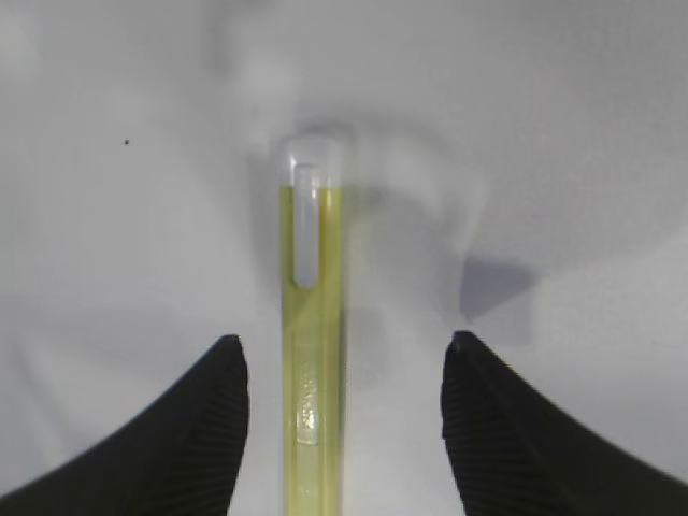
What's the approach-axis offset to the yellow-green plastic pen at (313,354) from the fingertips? 0.019m
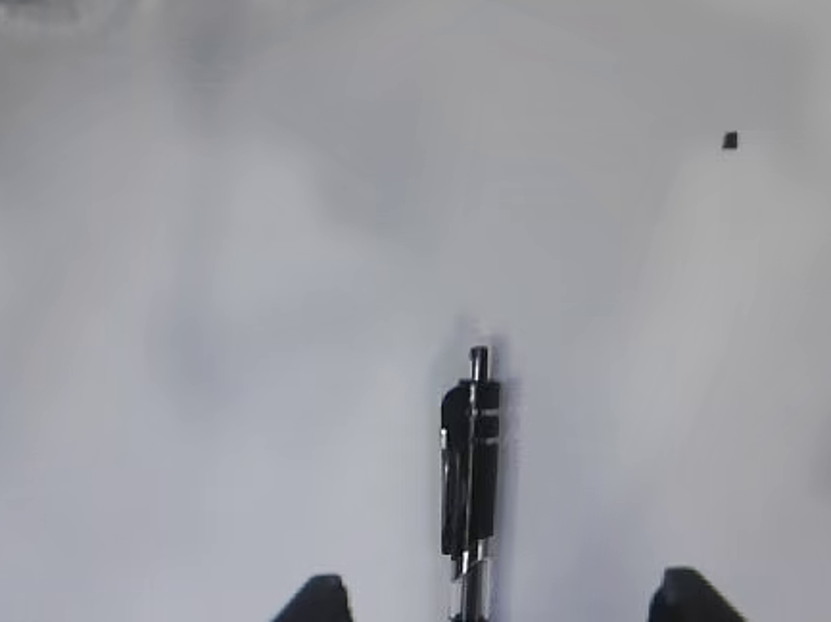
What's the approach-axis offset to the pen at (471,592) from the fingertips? 0.108m
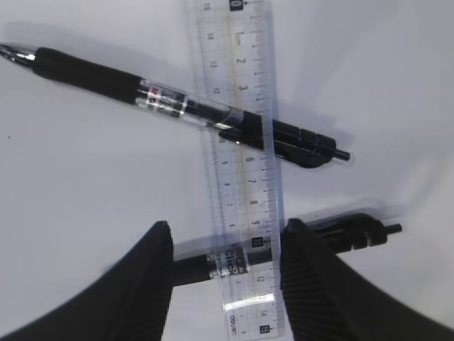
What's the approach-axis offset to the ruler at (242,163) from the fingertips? 0.039m
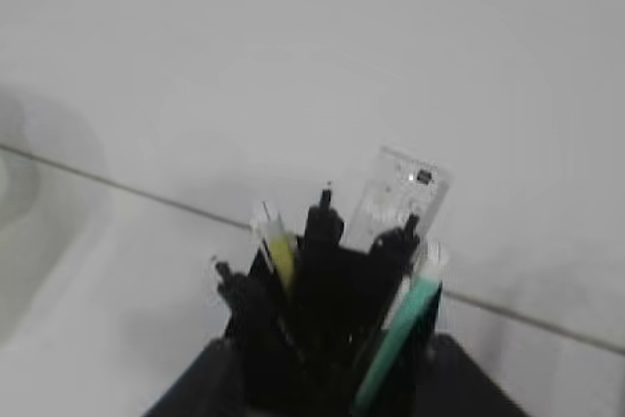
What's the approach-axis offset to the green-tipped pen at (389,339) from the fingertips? 0.119m
